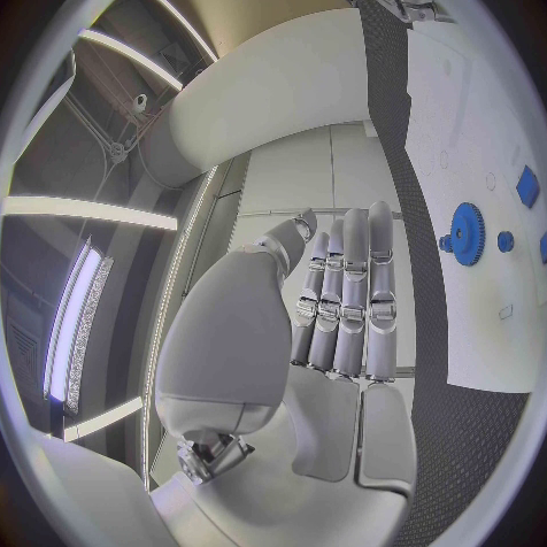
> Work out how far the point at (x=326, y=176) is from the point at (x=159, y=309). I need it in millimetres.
I'd say 1762 millimetres.
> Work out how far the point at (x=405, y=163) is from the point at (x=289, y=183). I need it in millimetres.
I'd say 1125 millimetres.
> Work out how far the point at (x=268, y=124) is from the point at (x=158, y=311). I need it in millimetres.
I'd say 1705 millimetres.
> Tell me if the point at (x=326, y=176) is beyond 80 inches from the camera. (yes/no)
no
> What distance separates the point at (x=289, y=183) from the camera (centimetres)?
130 centimetres or so.
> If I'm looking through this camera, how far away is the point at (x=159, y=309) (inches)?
It's about 48 inches away.
